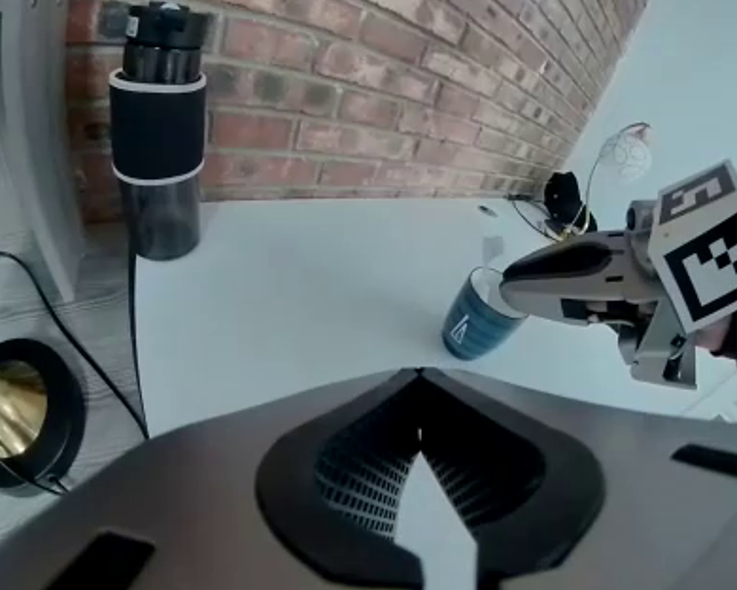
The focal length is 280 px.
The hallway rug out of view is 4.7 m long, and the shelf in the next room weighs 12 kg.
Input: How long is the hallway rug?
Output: 4.7 m
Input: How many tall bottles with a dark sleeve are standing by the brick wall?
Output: One bottle
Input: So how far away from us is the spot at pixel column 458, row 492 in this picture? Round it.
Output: 8 centimeters.
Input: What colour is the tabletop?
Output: The tabletop is white.
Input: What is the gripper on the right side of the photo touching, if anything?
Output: The rim of a cup
